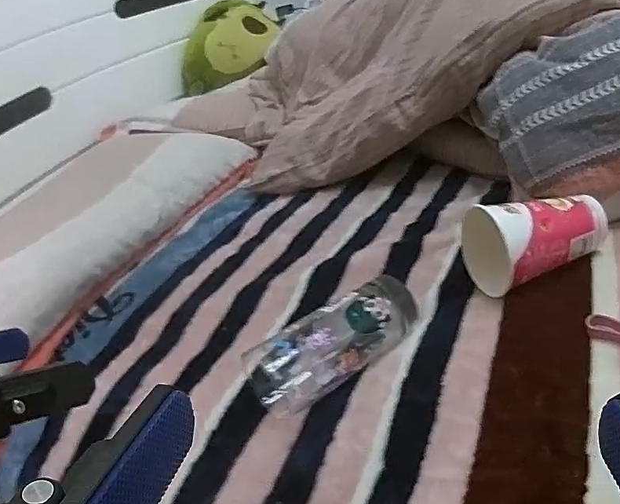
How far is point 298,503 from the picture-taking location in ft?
0.961

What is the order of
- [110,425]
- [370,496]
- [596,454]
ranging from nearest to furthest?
[596,454]
[370,496]
[110,425]

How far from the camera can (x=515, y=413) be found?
0.289 m

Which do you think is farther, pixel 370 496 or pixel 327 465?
pixel 327 465

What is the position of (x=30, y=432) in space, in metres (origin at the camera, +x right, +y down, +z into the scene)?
(-0.300, 0.182, 0.417)

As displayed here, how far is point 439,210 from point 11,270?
53.4cm

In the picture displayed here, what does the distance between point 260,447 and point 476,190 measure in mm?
436

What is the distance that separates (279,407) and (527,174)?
0.344m

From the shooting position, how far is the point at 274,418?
1.190 ft

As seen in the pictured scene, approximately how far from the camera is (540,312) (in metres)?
0.360

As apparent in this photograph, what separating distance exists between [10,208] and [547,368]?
92.5cm

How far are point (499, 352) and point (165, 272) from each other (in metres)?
0.426

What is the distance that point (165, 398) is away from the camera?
0.104 m

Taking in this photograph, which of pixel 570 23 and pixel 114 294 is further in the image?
pixel 114 294

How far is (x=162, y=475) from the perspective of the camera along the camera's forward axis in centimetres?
9.7

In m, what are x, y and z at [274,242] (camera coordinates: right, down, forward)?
(-0.045, -0.012, 0.605)

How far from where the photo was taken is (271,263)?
0.559 meters

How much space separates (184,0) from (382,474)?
1.377 m

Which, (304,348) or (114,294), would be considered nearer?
(304,348)

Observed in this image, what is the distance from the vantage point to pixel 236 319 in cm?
48.2

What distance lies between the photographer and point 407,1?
2.276ft

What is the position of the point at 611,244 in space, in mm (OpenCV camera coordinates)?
(292, -8, 405)

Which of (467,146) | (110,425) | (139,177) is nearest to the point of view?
(110,425)
